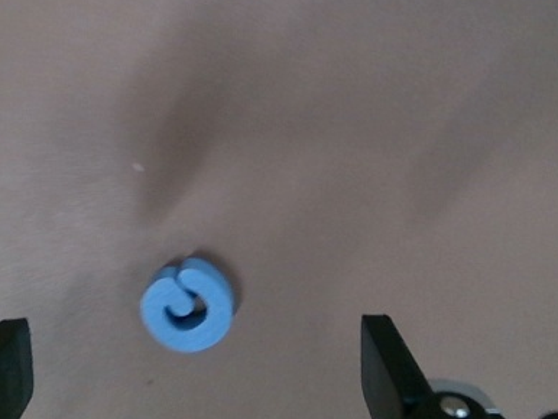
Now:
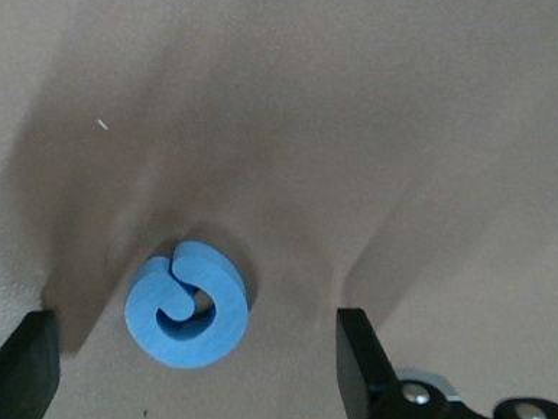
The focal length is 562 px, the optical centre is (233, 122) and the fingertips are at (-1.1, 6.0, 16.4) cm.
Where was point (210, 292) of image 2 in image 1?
[204, 298]
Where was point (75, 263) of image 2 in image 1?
[109, 264]
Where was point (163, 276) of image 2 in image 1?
[171, 282]
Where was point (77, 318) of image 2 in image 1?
[105, 304]
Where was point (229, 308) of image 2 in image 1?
[217, 311]
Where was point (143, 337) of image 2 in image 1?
[152, 325]
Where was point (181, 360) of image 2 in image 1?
[180, 345]
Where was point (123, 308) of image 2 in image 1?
[140, 301]
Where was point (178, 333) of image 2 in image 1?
[179, 324]
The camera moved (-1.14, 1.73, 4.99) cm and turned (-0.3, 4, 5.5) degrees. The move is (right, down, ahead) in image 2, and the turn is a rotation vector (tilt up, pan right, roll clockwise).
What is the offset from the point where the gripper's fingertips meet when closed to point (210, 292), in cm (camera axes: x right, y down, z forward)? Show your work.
Match in image 1: (204, 298)
Lens distortion: small
Corrected for the turn = (204, 298) rotated by (0.3, -4, -5.5) degrees = (182, 300)
Disparity in x = 182 - 210 = -28 px
Pixels from centre = 182 - 233 = -51 px
Depth = (focal length * move right - pixels from centre * move ahead) / disparity = (562 * (-1.14) - (-51) * 4.99) / (-28) = (-640.68 - (-254.49)) / (-28) = -386.19 / (-28) = 13.8 cm
Right of the camera = (x - centre x) * depth / focal length = (210 - 233) * 13.8 / 562 = -0.6 cm
Down from the camera = (y - centre y) * depth / focal length = (292 - 122) * 13.8 / 562 = 4.2 cm
Offset = (right, down, depth) - fingertips = (-0.6, 4.2, 13.8) - (-1.1, 6.0, 16.4) = (0.5, -1.8, -2.6) cm
Would the fingertips close on that exact spot? no
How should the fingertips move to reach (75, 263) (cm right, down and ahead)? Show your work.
Match in image 1: (109, 264)
Lens distortion: small
Corrected for the turn = (109, 264) rotated by (0.3, -4, -5.5) degrees = (82, 277)
Disparity in y = 277 - 263 = 14 px
Pixels from centre = 277 - 122 = 155 px
Depth = (focal length * move down - pixels from centre * move ahead) / disparity = (562 * 1.73 - 155 * 4.99) / 14 = (972.26 - 773.45) / 14 = 198.81 / 14 = 14.2 cm
Right of the camera = (x - centre x) * depth / focal length = (75 - 233) * 14.2 / 562 = -4.0 cm
Down from the camera = (y - centre y) * depth / focal length = (263 - 122) * 14.2 / 562 = 3.6 cm
Offset = (right, down, depth) - fingertips = (-4.0, 3.6, 14.2) - (-1.1, 6.0, 16.4) = (-2.9, -2.4, -2.2) cm
Would the fingertips close on that exact spot? no
